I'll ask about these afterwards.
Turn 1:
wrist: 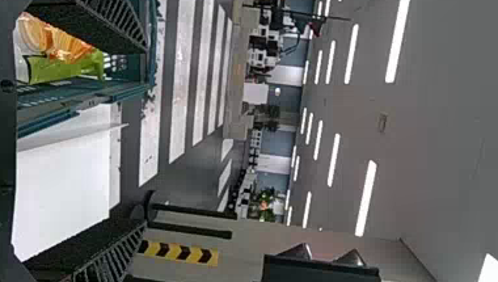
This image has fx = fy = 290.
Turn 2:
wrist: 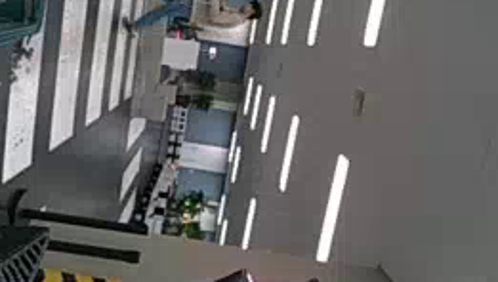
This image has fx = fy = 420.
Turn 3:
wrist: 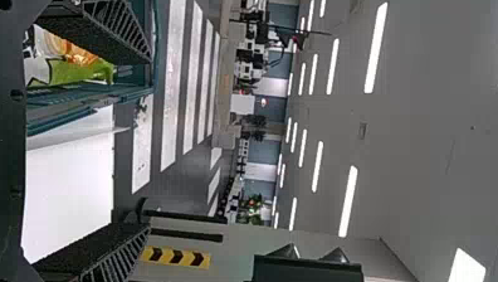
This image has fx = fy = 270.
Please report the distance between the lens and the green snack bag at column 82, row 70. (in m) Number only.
0.37
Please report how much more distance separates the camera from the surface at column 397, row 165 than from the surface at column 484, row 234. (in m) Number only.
1.25
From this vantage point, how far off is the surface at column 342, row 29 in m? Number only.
5.96
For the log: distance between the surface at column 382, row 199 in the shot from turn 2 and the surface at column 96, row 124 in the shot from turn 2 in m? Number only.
2.96
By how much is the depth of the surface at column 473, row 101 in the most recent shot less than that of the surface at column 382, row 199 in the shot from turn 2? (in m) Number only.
1.53
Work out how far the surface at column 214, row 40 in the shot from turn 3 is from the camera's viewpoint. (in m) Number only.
5.59
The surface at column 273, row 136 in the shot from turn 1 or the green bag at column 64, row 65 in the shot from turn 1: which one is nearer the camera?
green bag at column 64, row 65 in the shot from turn 1
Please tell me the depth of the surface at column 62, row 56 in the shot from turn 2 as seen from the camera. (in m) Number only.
2.98
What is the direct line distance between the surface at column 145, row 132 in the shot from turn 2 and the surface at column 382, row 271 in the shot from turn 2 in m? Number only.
6.62
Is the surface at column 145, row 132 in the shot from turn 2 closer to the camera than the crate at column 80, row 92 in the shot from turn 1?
no
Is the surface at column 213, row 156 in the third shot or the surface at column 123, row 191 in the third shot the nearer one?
surface at column 123, row 191 in the third shot
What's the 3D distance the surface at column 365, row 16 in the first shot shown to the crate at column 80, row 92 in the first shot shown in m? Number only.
6.29
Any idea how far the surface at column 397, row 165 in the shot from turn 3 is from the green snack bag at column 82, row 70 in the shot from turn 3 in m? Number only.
3.28
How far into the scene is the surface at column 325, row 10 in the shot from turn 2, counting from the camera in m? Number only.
6.12
